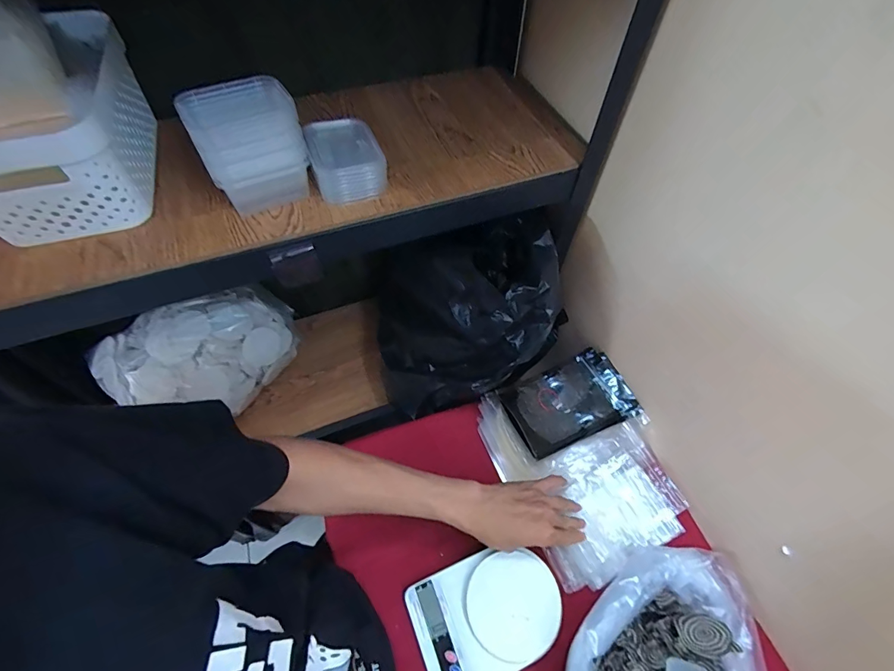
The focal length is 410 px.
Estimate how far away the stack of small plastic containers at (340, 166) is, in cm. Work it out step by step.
Endpoints: (337, 119), (356, 202)
Actual span ≈ 10.6 cm
Span in the image = √((356 − 337)² + (202 − 119)²) = 85 px
Depth = focal length × actual span ÷ span in the image = 410 × 10.6 ÷ 85 = 51.1 cm
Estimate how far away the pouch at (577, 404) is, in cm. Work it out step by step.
Endpoints: (515, 430), (624, 379)
Actual span ≈ 19.3 cm
Span in the image = √((624 − 515)² + (430 − 379)²) = 120 px
Depth = focal length × actual span ÷ span in the image = 410 × 19.3 ÷ 120 = 65.9 cm
